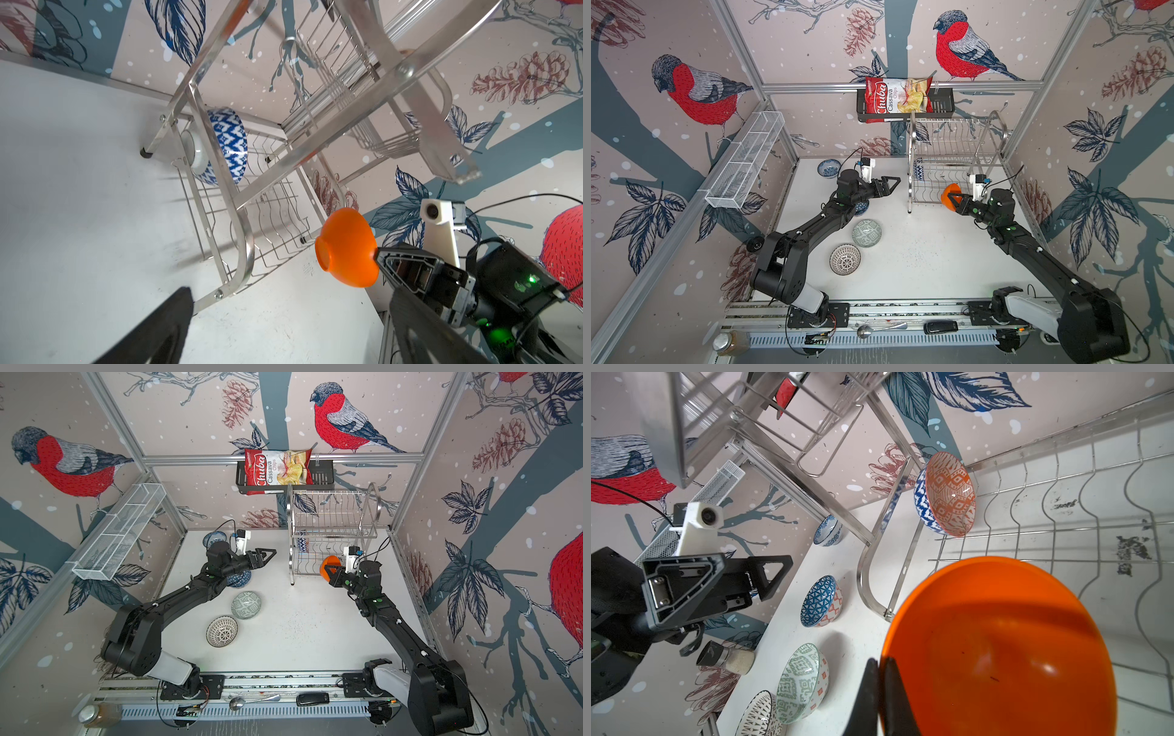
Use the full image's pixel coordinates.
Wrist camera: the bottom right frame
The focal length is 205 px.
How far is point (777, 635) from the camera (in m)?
0.618
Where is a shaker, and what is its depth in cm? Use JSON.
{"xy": [726, 657], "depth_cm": 59.0}
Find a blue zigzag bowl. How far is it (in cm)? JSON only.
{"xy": [947, 495], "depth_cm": 32.7}
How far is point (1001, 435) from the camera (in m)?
0.417
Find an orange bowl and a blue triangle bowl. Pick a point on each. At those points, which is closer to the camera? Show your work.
Orange bowl: pixel (1001, 649), depth ≈ 12.5 cm
Blue triangle bowl: pixel (821, 600), depth ≈ 51.8 cm
Depths: 12.5 < 51.8
Answer: orange bowl
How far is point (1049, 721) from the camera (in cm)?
10.4
